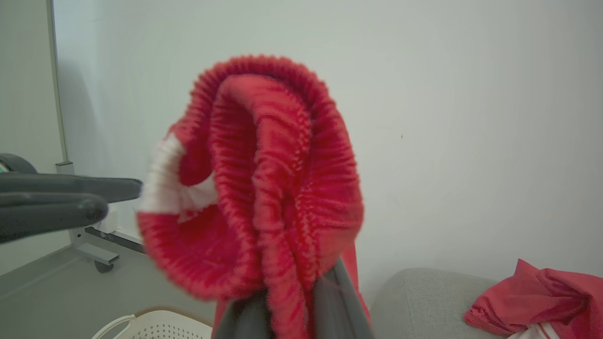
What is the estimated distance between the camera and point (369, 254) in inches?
25.96

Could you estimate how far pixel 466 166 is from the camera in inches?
20.92

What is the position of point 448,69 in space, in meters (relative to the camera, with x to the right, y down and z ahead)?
(0.322, -0.259, 0.494)

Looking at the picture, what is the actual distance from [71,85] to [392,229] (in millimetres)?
1212

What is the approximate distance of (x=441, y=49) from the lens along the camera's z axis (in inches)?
19.26

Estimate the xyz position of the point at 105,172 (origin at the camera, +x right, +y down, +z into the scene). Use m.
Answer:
(-0.760, -0.058, 0.872)

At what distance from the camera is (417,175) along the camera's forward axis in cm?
56.8

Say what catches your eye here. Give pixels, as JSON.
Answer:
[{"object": "bunched cloth", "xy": [264, 179]}]

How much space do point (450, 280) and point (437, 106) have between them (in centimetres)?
37.5

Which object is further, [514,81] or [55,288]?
[55,288]

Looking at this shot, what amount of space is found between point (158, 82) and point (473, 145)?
0.89 metres

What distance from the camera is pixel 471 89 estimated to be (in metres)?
0.49

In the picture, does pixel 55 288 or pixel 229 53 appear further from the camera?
pixel 55 288

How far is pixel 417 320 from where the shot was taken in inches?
14.37

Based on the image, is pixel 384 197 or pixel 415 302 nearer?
pixel 415 302

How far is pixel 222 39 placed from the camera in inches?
24.34

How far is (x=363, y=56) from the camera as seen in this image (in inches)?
21.11

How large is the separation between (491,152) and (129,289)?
1106 mm
